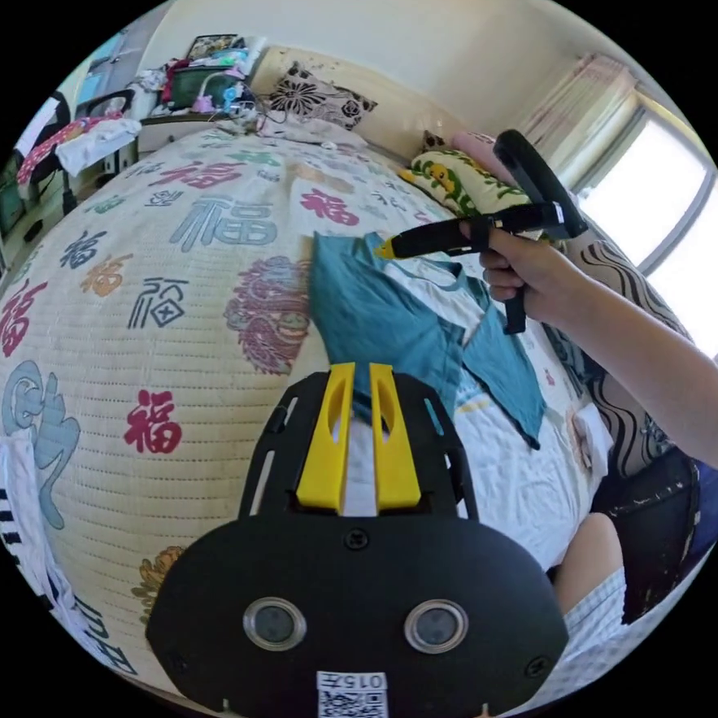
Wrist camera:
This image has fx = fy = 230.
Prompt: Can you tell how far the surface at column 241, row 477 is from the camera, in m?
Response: Approx. 0.171 m.

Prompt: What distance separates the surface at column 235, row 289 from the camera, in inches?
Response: Approx. 10.2 in.

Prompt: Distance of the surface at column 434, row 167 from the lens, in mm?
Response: Approx. 1136 mm.

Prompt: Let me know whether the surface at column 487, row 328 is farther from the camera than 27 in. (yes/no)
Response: No.

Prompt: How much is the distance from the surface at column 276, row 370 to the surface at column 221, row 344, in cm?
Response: Approx. 6.7 cm.

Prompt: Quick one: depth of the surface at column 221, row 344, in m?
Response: Approx. 0.219 m.

